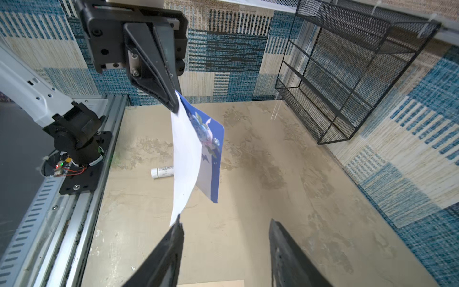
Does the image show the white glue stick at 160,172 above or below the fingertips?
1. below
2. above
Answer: 2
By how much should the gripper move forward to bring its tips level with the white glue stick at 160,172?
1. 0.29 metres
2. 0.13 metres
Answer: 1
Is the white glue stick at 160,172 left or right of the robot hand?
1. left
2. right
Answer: 1
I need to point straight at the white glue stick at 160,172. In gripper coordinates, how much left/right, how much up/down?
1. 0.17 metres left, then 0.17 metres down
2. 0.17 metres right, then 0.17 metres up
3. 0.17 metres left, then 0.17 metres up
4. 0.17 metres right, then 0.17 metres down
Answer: 1
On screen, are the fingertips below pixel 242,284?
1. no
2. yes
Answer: 1
